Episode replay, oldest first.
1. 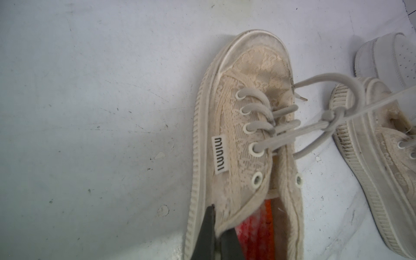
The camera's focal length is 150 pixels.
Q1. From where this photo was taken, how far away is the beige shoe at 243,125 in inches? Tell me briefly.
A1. Roughly 3.6 inches.

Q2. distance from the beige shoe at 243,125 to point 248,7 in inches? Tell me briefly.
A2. Approximately 7.7 inches.

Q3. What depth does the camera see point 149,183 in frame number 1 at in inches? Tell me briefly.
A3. It's roughly 5.1 inches from the lens.

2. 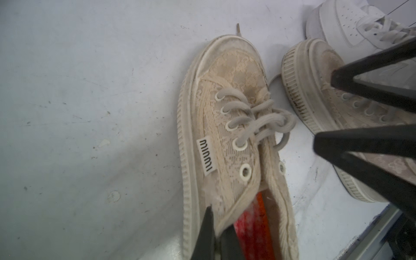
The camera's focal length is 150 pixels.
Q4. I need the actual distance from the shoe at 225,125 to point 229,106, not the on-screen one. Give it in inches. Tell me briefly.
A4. I get 0.6 inches.

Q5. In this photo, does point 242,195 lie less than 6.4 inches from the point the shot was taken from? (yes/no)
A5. Yes

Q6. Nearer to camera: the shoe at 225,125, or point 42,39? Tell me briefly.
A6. The shoe at 225,125 is nearer.

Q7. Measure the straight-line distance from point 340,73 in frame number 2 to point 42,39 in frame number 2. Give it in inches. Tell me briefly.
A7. I get 10.5 inches.

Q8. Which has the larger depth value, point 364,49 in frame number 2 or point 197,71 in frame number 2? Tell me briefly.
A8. The farther one is point 364,49 in frame number 2.

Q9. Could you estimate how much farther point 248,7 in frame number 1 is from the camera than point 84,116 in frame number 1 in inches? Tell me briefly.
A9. 3.2 inches more distance.

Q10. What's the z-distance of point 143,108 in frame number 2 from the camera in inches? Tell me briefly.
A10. It's about 5.9 inches away.

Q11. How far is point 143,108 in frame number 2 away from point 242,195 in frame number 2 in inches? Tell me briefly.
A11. It comes to 4.9 inches.

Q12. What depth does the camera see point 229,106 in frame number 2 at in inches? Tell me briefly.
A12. Maybe 4.3 inches.

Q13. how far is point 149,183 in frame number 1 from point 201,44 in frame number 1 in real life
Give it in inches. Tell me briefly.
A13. Best guess: 5.9 inches.

